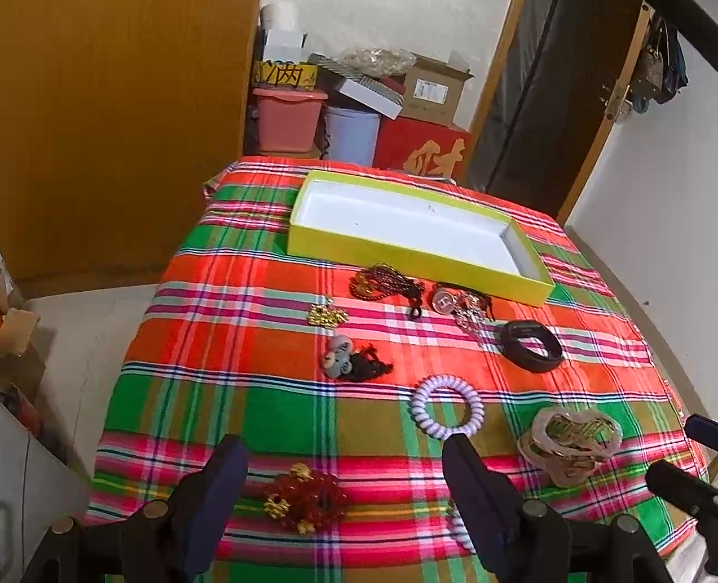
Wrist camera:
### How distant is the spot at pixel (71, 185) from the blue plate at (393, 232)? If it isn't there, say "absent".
absent

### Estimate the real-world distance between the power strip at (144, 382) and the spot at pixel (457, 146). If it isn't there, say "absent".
absent

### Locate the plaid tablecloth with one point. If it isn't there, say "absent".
(249, 404)

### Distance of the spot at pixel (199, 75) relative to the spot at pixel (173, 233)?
around 17.1 inches

